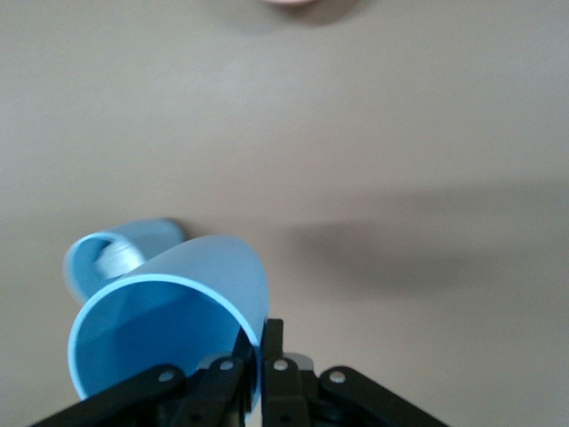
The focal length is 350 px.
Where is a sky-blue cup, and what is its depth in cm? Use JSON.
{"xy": [176, 311], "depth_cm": 20.9}
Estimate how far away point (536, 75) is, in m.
0.315
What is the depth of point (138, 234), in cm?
32.2
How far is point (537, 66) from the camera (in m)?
0.313
